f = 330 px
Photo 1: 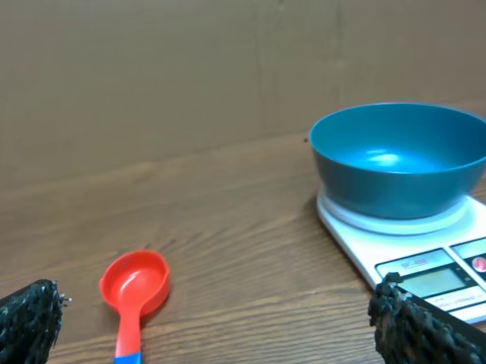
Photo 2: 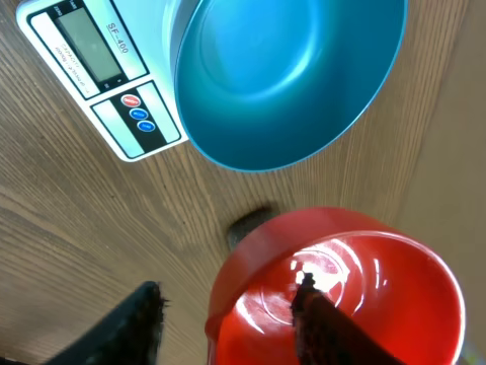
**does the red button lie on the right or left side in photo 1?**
Right

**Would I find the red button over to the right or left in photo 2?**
Left

